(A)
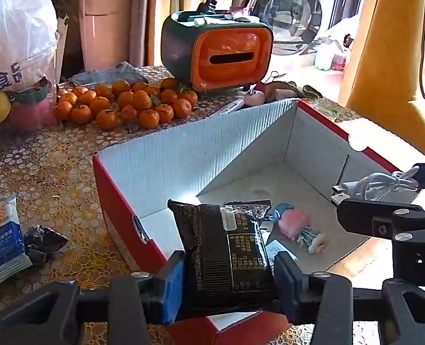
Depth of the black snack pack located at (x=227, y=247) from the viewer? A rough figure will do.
Approx. 14 centimetres.
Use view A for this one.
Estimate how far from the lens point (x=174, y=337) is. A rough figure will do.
Approx. 27 centimetres.
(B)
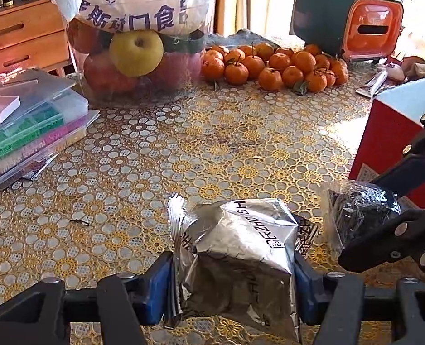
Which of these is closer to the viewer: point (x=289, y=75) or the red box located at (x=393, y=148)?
The red box located at (x=393, y=148).
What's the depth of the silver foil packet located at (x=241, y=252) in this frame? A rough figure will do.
Approx. 12 centimetres.
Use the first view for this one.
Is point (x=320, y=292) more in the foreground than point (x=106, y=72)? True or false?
True.
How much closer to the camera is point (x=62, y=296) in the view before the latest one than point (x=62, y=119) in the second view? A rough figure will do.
25 centimetres.
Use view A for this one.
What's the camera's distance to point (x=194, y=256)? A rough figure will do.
Approx. 14 centimetres.
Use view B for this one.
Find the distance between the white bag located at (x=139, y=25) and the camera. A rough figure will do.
Approx. 35 centimetres.
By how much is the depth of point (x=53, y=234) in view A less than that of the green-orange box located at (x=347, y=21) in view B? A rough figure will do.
17 centimetres.
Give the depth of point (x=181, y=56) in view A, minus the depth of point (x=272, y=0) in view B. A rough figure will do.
-89 centimetres.
